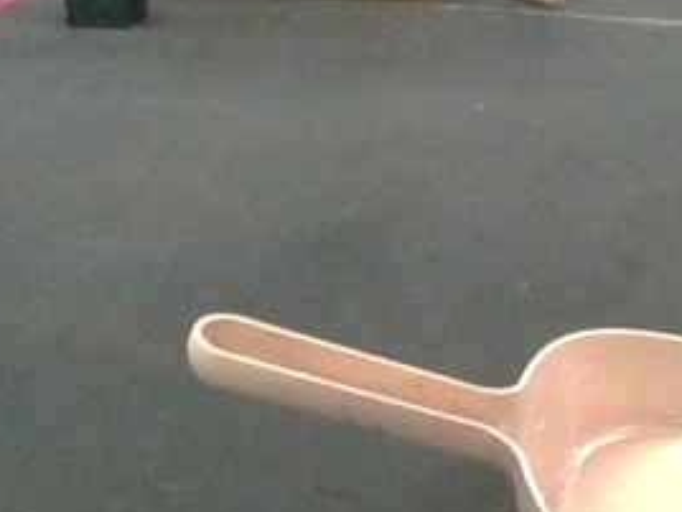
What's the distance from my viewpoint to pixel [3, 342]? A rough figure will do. ~598 mm
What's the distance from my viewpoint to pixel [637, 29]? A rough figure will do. ~1459 mm
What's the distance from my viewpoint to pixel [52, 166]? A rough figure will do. ~918 mm
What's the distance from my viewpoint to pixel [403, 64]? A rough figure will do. ~1279 mm
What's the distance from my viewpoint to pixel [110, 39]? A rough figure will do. ~1373 mm
